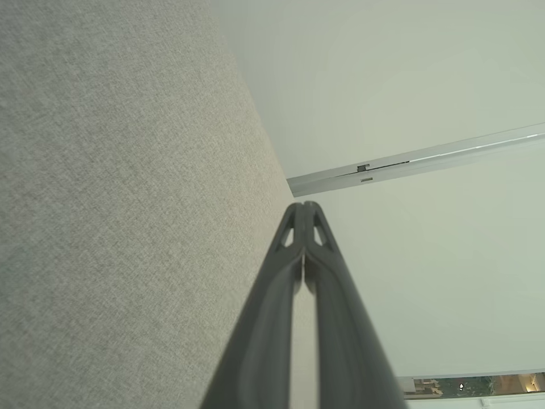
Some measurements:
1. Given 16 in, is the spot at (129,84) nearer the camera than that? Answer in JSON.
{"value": true}
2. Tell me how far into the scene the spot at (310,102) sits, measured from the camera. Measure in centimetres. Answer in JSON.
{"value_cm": 68.6}
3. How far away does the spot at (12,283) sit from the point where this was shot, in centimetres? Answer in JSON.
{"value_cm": 12.3}
